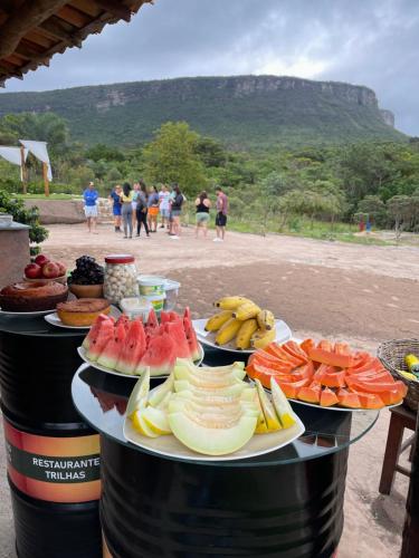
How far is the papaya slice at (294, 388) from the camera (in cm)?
136.0
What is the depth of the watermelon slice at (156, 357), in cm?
150.4
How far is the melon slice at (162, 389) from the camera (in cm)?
129.9
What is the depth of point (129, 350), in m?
1.521
